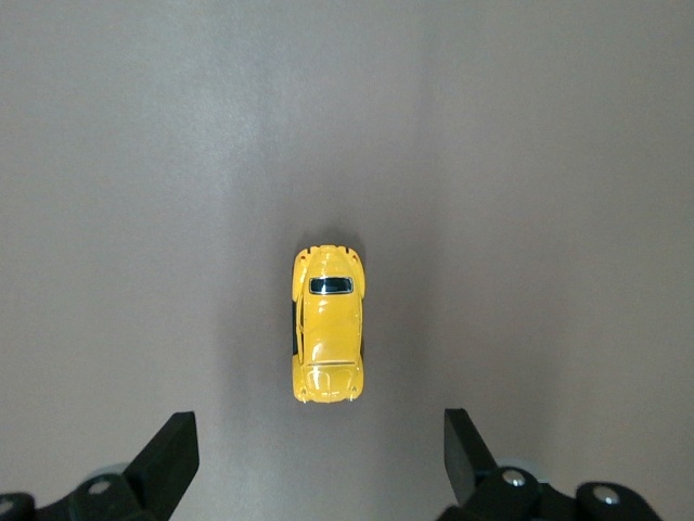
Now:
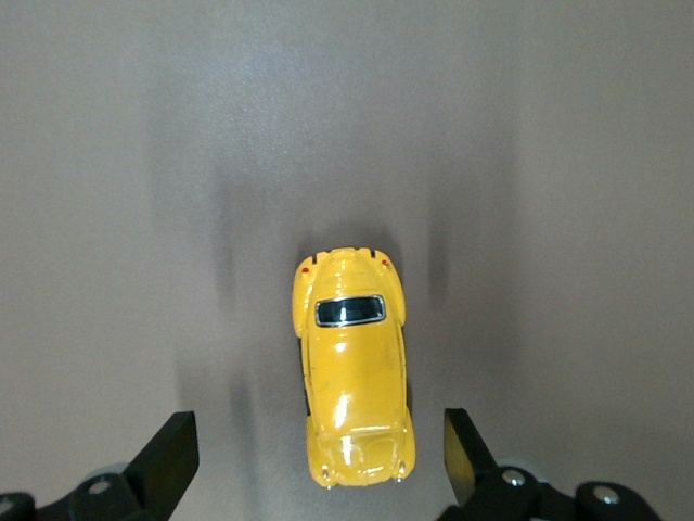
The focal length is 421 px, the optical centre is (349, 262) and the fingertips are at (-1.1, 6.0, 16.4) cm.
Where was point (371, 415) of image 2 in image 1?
[337, 353]
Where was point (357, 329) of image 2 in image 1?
[333, 297]
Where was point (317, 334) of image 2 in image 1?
[308, 299]
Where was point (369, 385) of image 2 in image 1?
[338, 334]
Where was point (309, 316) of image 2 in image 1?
[304, 287]
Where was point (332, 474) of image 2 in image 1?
[308, 393]
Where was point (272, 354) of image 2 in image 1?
[276, 311]
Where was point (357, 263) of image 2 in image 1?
[337, 255]
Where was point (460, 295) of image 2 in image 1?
[401, 281]
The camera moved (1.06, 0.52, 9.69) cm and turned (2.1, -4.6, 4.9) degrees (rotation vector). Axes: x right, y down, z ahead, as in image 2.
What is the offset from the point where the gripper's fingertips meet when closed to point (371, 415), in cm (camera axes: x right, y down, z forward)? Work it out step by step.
Same point in image 1: (337, 353)
Lens distortion: small
Corrected for the turn = (337, 353) rotated by (-2.1, 4.6, -4.9) degrees = (379, 369)
Parallax in y = 369 - 415 = -46 px
Pixels from centre = 369 - 262 = 107 px
Depth = (focal length * move down - pixels from centre * move ahead) / parallax = (421 * 0.52 - 107 * 9.69) / (-46) = (218.92 - 1036.83) / (-46) = -817.91 / (-46) = 17.8 cm
Right of the camera = (x - centre x) * depth / focal length = (371 - 349) * 17.8 / 421 = 0.9 cm
Down from the camera = (y - centre y) * depth / focal length = (415 - 262) * 17.8 / 421 = 6.5 cm
From the fingertips = (right, down, depth) - fingertips = (0.9, 6.5, 17.8) - (-1.1, 6.0, 16.4) = (2.0, 0.5, 1.4) cm
Between the fingers? maybe
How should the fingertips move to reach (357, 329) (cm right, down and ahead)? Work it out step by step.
Same point in image 1: (333, 297)
Lens distortion: small
Corrected for the turn = (333, 297) rotated by (-2.1, 4.6, -4.9) degrees = (371, 312)
Parallax in y = 312 - 329 = -17 px
Pixels from centre = 312 - 262 = 50 px
Depth = (focal length * move down - pixels from centre * move ahead) / parallax = (421 * 0.52 - 50 * 9.69) / (-17) = (218.92 - 484.5) / (-17) = -265.58 / (-17) = 15.6 cm
Right of the camera = (x - centre x) * depth / focal length = (357 - 349) * 15.6 / 421 = 0.3 cm
Down from the camera = (y - centre y) * depth / focal length = (329 - 262) * 15.6 / 421 = 2.5 cm
From the fingertips = (right, down, depth) - fingertips = (0.3, 2.5, 15.6) - (-1.1, 6.0, 16.4) = (1.4, -3.5, -0.8) cm
Between the fingers? no
